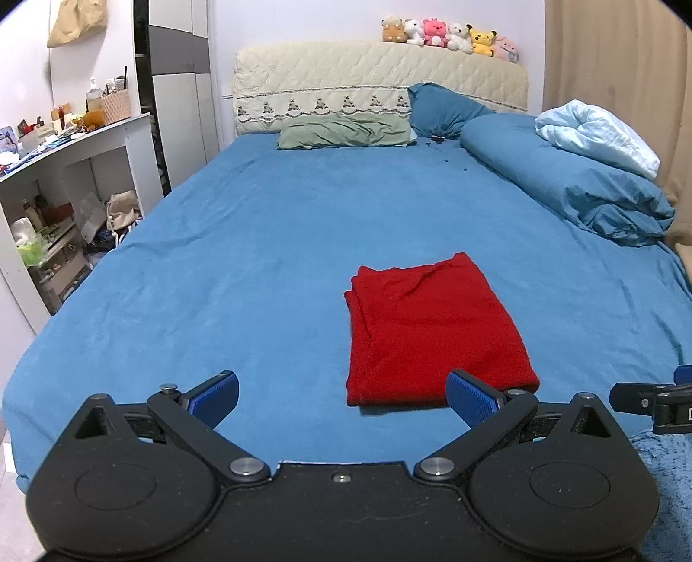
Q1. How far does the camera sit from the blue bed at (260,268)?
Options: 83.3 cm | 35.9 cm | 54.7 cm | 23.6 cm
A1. 54.7 cm

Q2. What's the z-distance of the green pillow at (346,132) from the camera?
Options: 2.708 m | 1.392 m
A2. 1.392 m

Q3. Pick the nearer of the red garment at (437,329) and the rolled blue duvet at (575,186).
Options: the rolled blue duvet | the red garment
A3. the red garment

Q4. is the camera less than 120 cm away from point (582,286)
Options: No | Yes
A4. Yes

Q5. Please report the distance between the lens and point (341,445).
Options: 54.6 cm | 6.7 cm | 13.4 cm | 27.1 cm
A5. 27.1 cm

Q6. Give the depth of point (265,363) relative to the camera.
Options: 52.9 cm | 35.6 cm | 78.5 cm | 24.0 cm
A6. 35.6 cm

